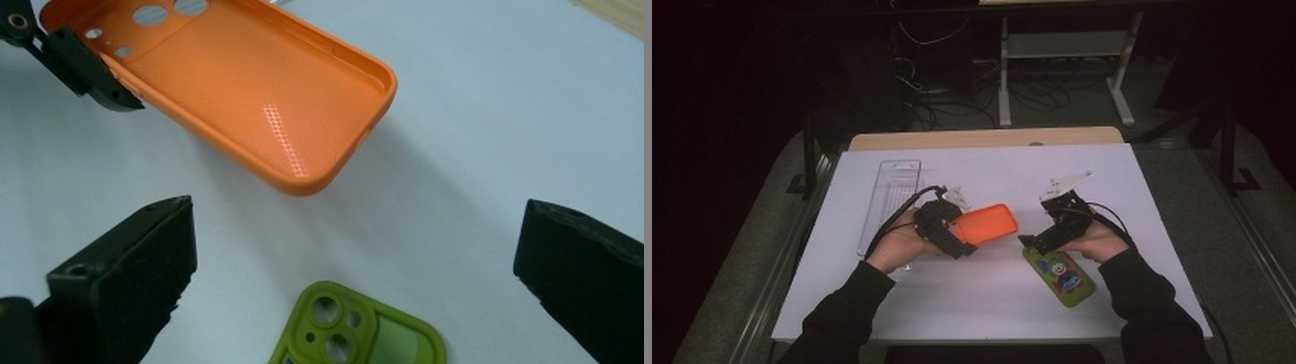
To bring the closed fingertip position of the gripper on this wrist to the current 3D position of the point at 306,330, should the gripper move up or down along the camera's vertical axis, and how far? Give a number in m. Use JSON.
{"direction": "down", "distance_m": 0.065}

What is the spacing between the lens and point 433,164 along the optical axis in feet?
0.701

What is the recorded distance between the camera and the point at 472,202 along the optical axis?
19.9cm

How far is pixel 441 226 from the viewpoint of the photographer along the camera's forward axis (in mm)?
193

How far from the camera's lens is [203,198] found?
0.210 metres

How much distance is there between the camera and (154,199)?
0.211m

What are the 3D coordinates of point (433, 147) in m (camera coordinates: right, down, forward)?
(0.075, -0.023, 0.220)

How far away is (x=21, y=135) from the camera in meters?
0.244

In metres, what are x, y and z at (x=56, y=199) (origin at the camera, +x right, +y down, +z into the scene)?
(-0.174, 0.012, 0.215)

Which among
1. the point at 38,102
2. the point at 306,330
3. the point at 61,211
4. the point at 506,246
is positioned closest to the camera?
the point at 306,330

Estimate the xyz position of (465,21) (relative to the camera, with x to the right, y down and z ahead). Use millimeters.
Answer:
(124, -138, 282)

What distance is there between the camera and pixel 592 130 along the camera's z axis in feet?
0.724

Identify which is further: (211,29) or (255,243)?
(255,243)

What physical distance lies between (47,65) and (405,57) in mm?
226

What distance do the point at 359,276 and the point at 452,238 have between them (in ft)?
0.191

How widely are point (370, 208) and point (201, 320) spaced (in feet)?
0.369

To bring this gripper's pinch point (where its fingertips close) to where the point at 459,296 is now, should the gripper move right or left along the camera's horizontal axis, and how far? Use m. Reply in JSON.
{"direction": "right", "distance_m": 0.064}

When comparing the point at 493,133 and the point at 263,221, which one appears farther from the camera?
the point at 493,133

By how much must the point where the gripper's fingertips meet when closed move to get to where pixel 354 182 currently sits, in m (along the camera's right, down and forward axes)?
(0.012, -0.006, 0.098)

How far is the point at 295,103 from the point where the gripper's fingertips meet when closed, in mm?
60

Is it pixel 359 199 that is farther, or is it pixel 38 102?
pixel 38 102

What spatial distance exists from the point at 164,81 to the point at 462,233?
0.177 meters

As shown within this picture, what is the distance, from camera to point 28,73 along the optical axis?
277 mm

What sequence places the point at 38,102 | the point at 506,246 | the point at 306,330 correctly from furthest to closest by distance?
the point at 38,102
the point at 506,246
the point at 306,330

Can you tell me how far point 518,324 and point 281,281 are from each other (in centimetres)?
12.4

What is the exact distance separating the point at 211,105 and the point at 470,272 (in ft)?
0.520

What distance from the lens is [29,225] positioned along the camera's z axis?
0.207m
